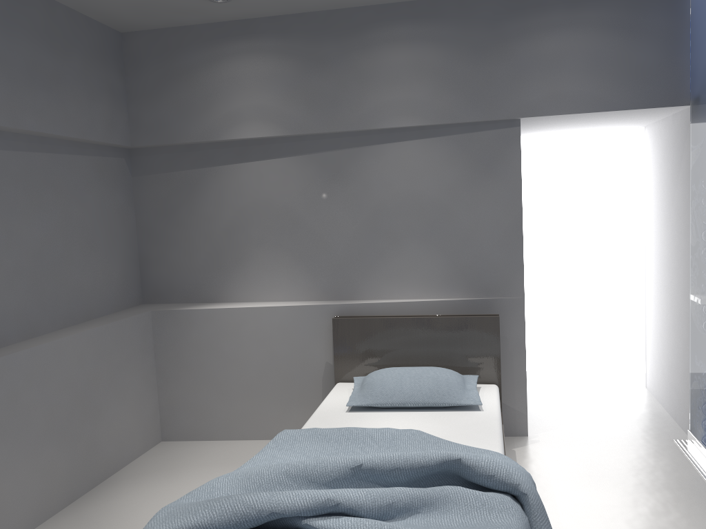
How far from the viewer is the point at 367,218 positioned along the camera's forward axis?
3.98 meters

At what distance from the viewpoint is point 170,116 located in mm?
4073

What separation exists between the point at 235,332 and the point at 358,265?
0.92 meters

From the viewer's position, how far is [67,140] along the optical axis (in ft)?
11.9

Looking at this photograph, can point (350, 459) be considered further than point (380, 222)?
No

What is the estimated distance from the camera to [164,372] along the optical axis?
4093 mm

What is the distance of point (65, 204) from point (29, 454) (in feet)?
4.66

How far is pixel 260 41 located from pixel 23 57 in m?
1.39

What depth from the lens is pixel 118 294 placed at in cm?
409

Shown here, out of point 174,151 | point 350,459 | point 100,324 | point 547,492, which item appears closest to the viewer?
point 350,459

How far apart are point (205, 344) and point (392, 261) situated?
4.45ft

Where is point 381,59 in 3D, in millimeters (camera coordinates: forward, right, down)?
(3792, 177, -1272)

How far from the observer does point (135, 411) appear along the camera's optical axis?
3.87 meters

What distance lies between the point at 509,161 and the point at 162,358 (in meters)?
2.59

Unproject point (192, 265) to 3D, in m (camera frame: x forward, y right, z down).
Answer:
(4.27, -1.12, 0.01)

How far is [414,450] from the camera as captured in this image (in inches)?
104

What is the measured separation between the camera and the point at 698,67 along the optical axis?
11.0ft

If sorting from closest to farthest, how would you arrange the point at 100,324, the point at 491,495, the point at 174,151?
the point at 491,495
the point at 100,324
the point at 174,151

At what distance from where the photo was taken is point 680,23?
3.48 m

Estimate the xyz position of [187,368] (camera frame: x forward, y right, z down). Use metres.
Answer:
(4.08, -1.10, 0.70)

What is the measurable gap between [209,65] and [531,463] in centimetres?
317

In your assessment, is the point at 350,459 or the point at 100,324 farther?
the point at 100,324
